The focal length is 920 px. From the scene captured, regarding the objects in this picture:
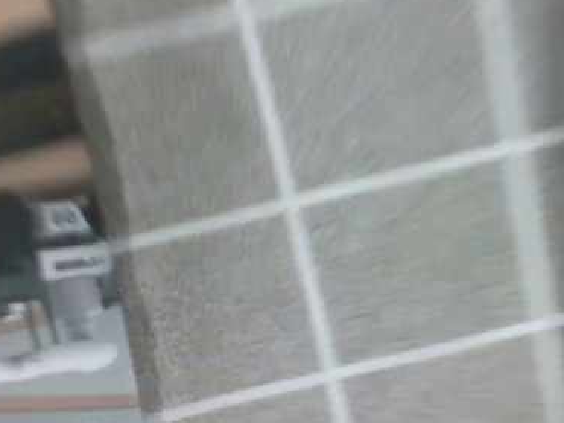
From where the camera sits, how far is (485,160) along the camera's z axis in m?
0.210

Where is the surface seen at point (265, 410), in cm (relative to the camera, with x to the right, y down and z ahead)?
(-0.4, 4.8, 22.2)

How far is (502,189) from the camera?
211 millimetres

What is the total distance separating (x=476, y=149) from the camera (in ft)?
0.689

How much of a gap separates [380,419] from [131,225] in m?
0.075

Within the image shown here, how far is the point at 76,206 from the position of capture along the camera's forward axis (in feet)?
0.703

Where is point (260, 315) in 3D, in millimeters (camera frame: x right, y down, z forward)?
(-5, 25, 219)

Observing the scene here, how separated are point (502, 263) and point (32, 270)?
0.109 metres

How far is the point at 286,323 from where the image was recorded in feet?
0.718

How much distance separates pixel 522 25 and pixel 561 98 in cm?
1.9

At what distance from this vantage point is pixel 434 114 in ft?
0.686

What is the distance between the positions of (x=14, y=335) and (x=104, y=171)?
4.4 centimetres

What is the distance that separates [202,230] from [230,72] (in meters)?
0.037

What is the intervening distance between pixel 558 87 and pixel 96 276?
11.4 cm

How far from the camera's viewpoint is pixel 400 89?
0.208 metres

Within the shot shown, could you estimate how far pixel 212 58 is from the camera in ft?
0.687

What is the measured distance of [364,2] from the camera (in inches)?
8.08

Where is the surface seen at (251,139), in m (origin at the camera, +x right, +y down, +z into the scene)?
(-0.007, -0.017, 0.212)
